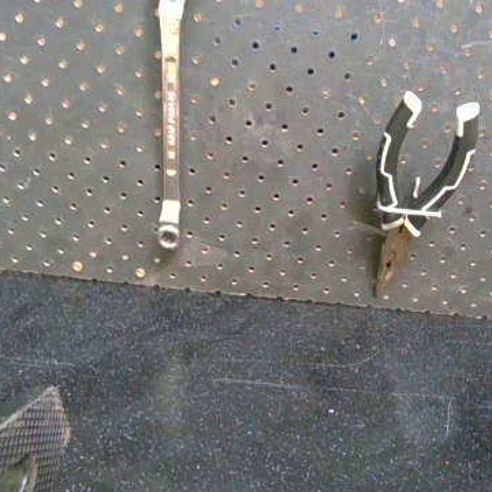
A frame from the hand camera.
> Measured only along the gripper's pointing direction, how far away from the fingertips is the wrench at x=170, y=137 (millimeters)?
245 mm
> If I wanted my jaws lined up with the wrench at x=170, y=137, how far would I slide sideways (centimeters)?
left 8.7 cm
